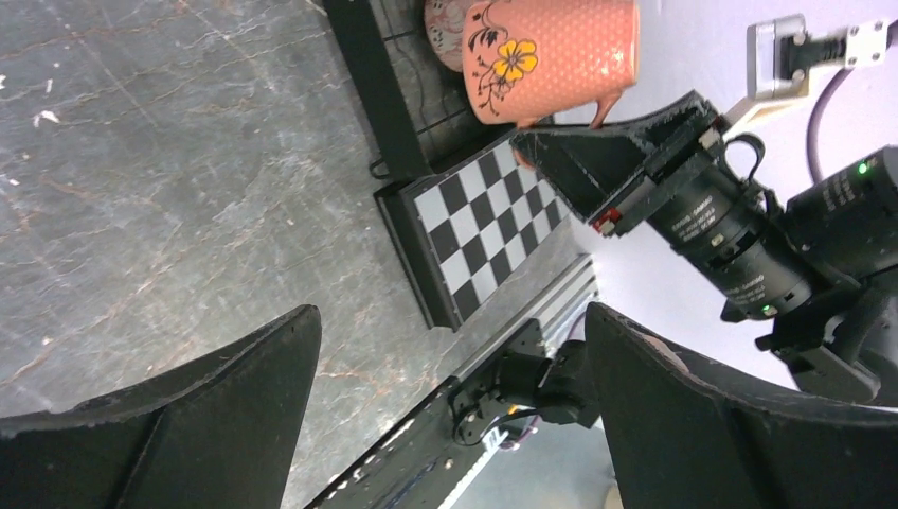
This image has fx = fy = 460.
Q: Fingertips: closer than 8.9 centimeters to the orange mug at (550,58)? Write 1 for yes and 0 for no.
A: 0
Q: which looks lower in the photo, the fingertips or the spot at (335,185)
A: the fingertips
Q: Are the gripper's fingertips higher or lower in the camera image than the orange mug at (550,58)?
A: lower
